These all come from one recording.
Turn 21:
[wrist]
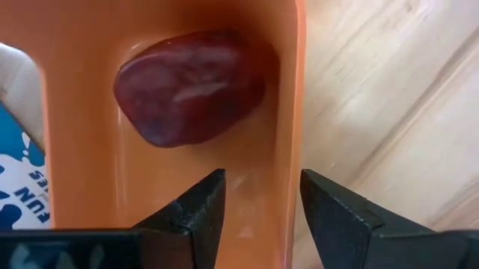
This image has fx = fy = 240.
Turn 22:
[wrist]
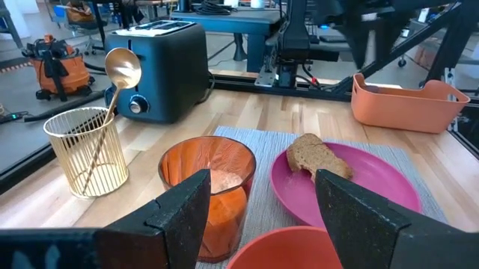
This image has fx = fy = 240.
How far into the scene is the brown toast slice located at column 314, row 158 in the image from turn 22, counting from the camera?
It's about 14.8 inches away.
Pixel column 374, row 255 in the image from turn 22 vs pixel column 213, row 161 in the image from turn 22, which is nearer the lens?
Pixel column 374, row 255 in the image from turn 22 is closer.
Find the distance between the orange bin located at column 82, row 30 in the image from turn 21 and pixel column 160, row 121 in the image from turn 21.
Estimated: 3.1 inches.
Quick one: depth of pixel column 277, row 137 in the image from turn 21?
Its depth is about 6.2 inches.
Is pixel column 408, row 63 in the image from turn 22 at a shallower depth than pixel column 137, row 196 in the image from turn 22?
no
